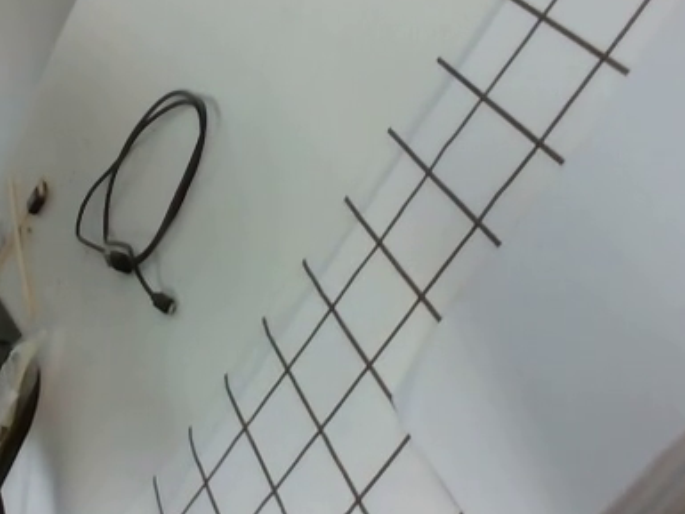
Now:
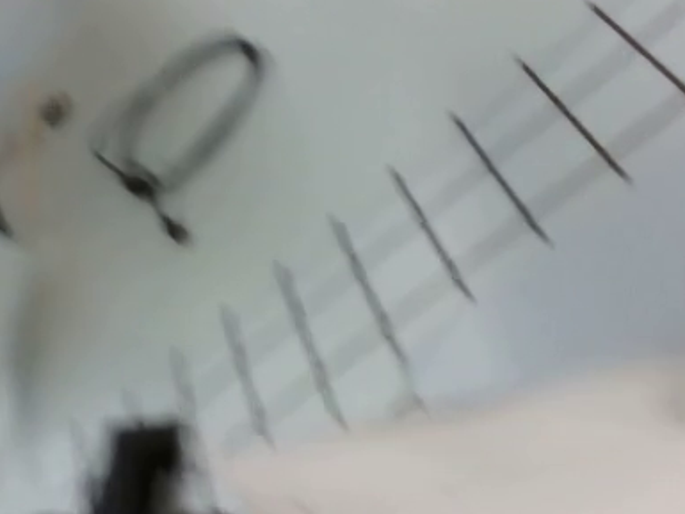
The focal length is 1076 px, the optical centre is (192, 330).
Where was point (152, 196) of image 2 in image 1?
[134, 269]
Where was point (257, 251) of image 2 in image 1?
[237, 307]
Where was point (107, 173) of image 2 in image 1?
[91, 254]
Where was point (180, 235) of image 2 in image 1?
[168, 306]
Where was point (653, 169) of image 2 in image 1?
[587, 147]
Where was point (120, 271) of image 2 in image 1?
[120, 352]
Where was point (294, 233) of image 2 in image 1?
[268, 282]
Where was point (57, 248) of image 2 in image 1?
[62, 339]
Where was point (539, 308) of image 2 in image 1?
[506, 315]
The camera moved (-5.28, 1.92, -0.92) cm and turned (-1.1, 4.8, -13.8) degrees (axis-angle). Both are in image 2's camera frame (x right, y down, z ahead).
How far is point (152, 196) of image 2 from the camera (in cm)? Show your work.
Match in image 1: (134, 269)
Lens distortion: small
Without the rotation = (134, 269) rotated by (1.1, -4.8, 13.8) degrees = (63, 225)
Disparity in x = 63 − 152 = -89 px
Pixels from centre = 63 − 192 = -129 px
Depth = (focal length × move right − pixels from centre × move ahead) / disparity = (1076 × (-5.28) − (-129) × (-0.92)) / (-89) = (-5681.28 − 118.68) / (-89) = -5799.96 / (-89) = 65.2 cm
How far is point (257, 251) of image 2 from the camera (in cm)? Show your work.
Match in image 1: (237, 307)
Lens distortion: small
Without the rotation = (237, 307) rotated by (1.1, -4.8, 13.8) degrees = (154, 287)
Disparity in x = 154 − 257 = -103 px
Pixels from centre = 154 − 192 = -38 px
Depth = (focal length × move right − pixels from centre × move ahead) / disparity = (1076 × (-5.28) − (-38) × (-0.92)) / (-103) = (-5681.28 − 34.96) / (-103) = -5716.24 / (-103) = 55.5 cm
